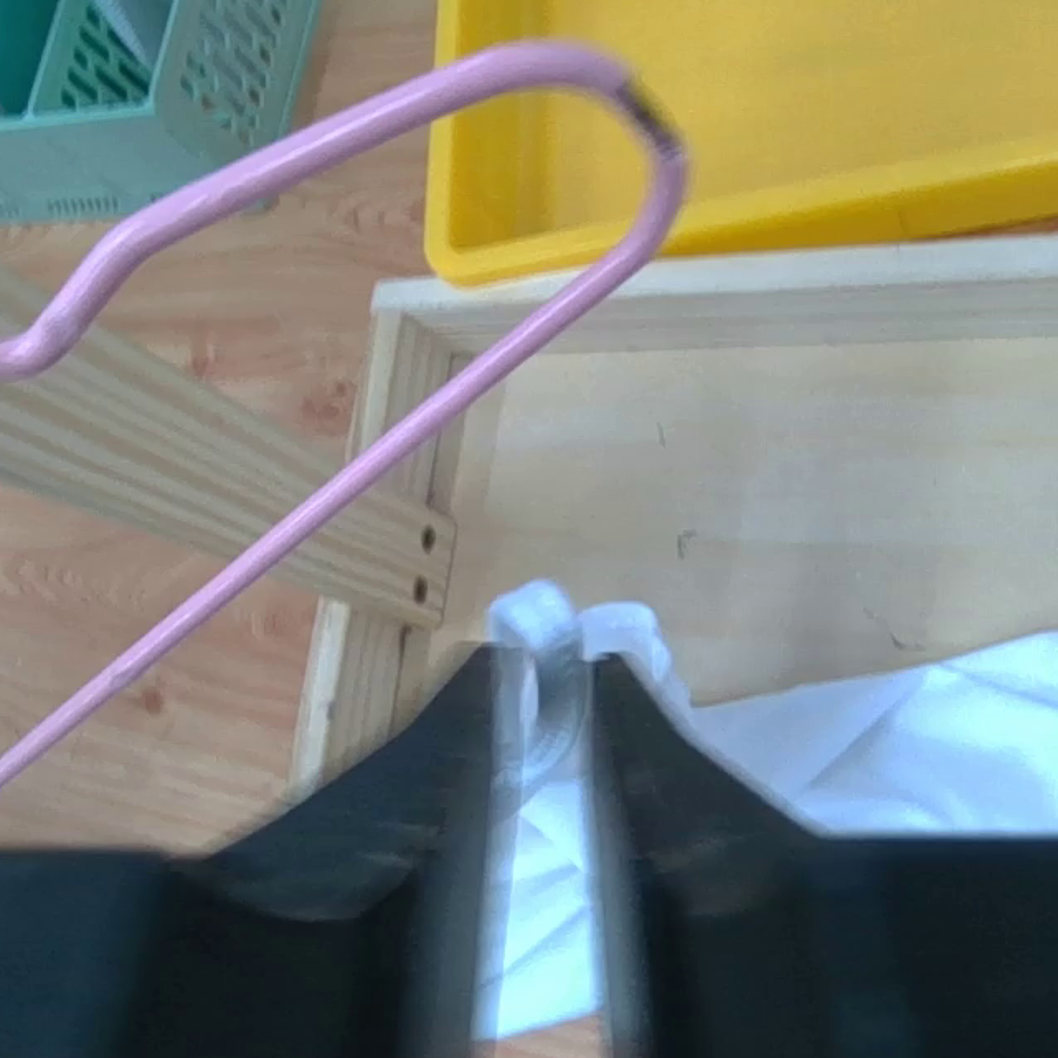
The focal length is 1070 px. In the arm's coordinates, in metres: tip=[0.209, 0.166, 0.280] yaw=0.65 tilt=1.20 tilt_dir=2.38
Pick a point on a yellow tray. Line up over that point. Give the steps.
Yellow tray: pixel (911, 98)
Going straight down, the gripper lands at: (819, 792)
Gap right in the picture ≈ 0.060 m
Gap up in the picture ≈ 0.277 m
Picture right, in the arm's axes = (cos(yaw), sin(yaw)) = (cos(0.65), sin(0.65)) = (0.796, 0.605)
Picture up, in the arm's axes = (-sin(yaw), cos(yaw)) = (-0.605, 0.796)
Move = gap right × picture right + gap up × picture up = 0.060 × (0.796, 0.605) + 0.277 × (-0.605, 0.796) = (-0.120, 0.257) m
New position = tip + move = (0.209, 0.166) + (-0.120, 0.257) = (0.089, 0.423) m
Length of the move = √((-0.120)² + 0.257²) = 0.284 m
Lined up already (within 0.02 m)? 0.284 ≥ 0.02, so no
